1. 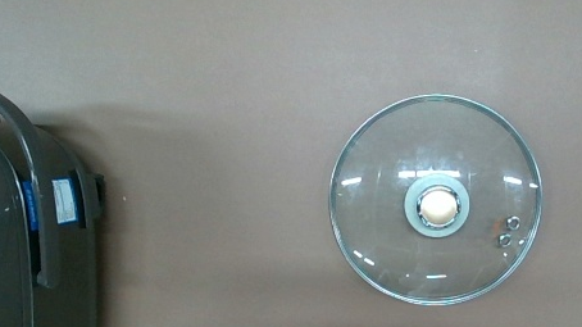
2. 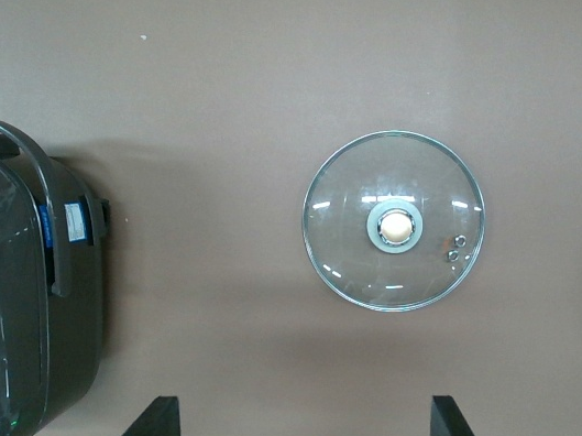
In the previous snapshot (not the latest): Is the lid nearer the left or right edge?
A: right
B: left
A
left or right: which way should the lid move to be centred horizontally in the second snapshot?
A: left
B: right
A
